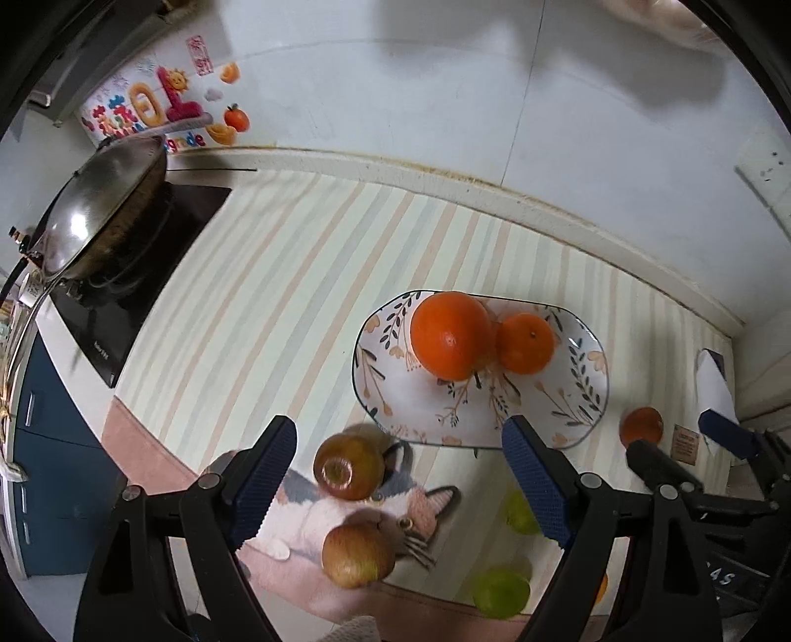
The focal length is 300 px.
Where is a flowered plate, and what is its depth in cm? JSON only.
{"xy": [564, 400], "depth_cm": 28.7}
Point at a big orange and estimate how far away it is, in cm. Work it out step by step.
Pixel: (451, 333)
Endpoints: (452, 291), (452, 381)
Size in pixels = 381 - 291 = 90 px
True size ≈ 7.8 cm
Depth = focal length × true size / size in pixels = 300 × 7.8 / 90 = 26.0 cm
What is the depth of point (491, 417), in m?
0.285
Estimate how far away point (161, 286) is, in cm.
36.6
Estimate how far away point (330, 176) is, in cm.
43.1
